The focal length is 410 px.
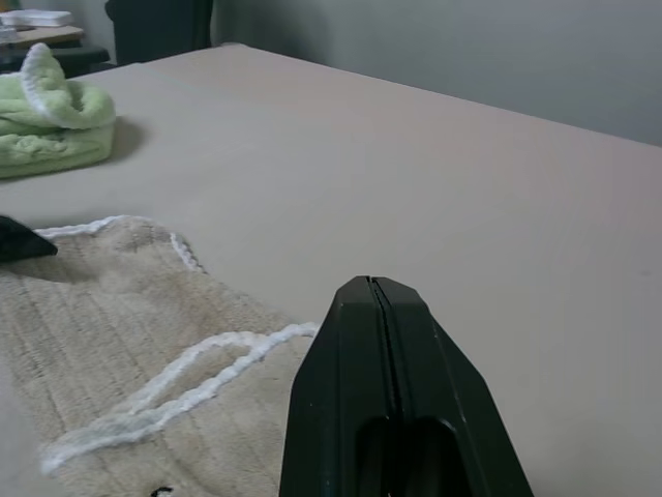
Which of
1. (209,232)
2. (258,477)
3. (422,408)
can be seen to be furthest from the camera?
(209,232)

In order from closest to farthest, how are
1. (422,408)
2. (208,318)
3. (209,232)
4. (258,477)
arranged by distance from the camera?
(422,408)
(258,477)
(208,318)
(209,232)

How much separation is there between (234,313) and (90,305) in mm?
78

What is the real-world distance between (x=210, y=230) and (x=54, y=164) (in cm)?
19.4

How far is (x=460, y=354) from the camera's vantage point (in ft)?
0.227

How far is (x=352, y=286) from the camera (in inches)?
3.50

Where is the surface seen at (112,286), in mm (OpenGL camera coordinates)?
(-123, -22, -234)

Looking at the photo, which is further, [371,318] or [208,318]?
[208,318]

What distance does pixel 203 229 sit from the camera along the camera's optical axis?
11.92 inches

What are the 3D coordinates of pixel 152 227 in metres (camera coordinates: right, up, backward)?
(-0.119, 0.015, -0.280)

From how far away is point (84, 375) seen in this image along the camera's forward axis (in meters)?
0.183

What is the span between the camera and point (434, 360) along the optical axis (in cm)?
6.6

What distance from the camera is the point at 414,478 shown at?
0.203ft

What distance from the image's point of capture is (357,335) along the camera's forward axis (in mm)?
68

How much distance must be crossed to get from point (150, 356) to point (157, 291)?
0.051m

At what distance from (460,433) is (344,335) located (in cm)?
2.2

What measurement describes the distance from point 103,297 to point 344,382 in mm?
208

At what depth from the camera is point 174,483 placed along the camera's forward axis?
14.3 centimetres

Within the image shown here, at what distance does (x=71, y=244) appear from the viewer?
0.257 metres

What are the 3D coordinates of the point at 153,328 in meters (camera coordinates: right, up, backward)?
(-0.087, -0.041, -0.206)

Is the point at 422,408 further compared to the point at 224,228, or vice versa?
the point at 224,228

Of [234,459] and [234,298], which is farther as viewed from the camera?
[234,298]
